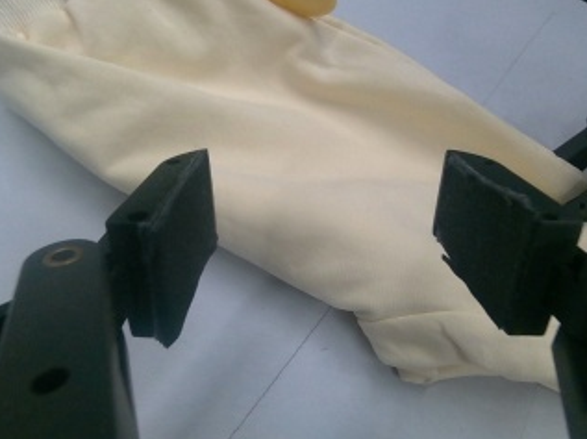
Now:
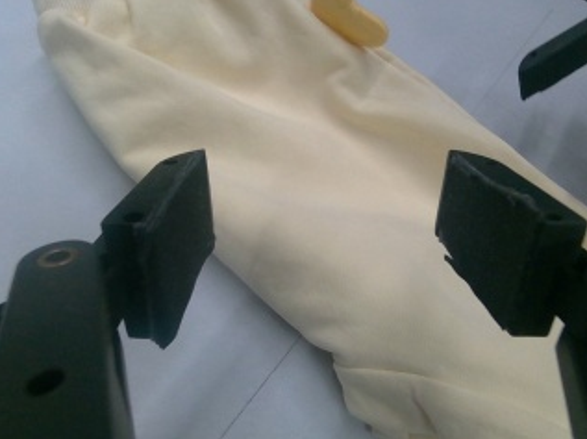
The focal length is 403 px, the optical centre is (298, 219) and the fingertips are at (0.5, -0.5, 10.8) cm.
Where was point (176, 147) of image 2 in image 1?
[160, 149]
